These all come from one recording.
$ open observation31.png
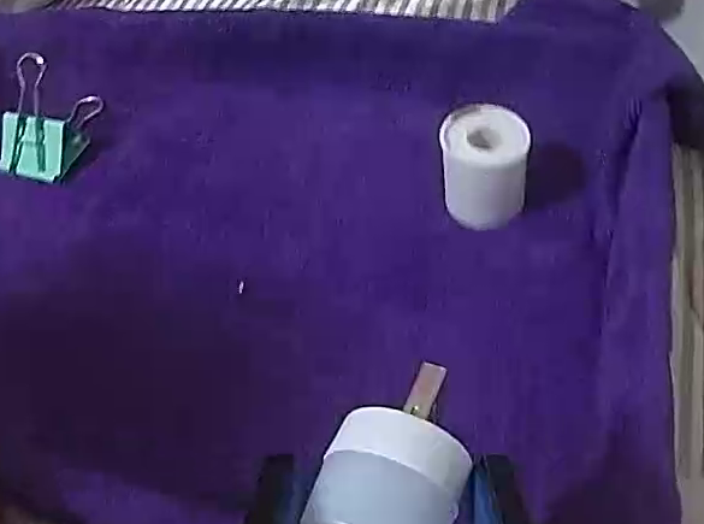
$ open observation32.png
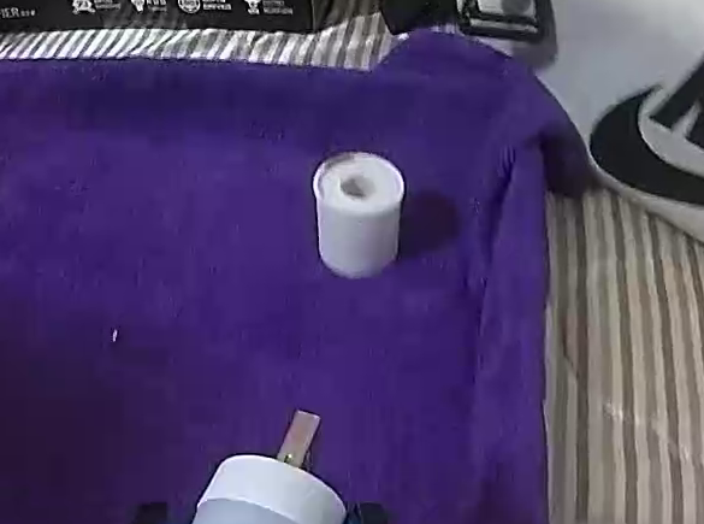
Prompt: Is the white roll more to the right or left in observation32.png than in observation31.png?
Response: Left

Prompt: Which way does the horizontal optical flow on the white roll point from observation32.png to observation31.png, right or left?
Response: Right

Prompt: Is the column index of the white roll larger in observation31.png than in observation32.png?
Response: Yes

